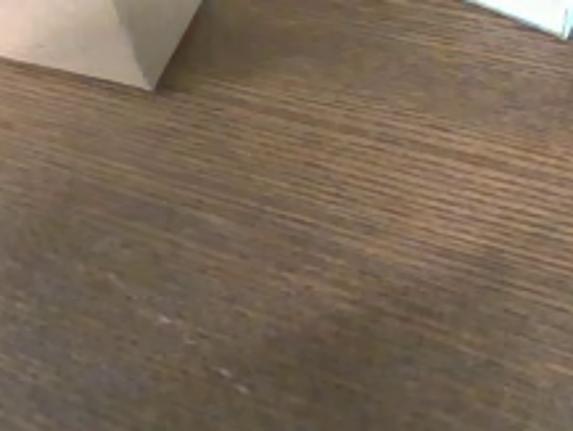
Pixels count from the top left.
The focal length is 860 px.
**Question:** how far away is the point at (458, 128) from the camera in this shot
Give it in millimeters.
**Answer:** Depth: 220 millimeters.

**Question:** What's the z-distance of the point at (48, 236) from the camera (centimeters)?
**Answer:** I'd estimate 22.1 centimeters.

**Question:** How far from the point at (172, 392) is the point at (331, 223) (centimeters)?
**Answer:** Around 5.6 centimeters, point to point.

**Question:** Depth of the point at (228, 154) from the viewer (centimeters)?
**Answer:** Somewhere near 22.6 centimeters.

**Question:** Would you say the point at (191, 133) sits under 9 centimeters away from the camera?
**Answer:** nope

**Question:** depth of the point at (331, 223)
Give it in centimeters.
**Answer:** It's 21.1 centimeters away.

